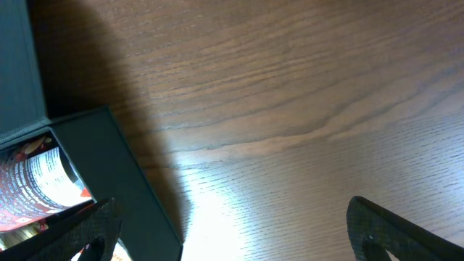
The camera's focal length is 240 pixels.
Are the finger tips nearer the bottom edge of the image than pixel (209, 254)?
no

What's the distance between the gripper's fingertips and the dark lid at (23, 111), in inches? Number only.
6.3

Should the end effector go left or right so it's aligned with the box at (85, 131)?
left

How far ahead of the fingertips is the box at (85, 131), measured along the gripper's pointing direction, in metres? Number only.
0.098

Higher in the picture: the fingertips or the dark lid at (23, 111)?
the dark lid at (23, 111)

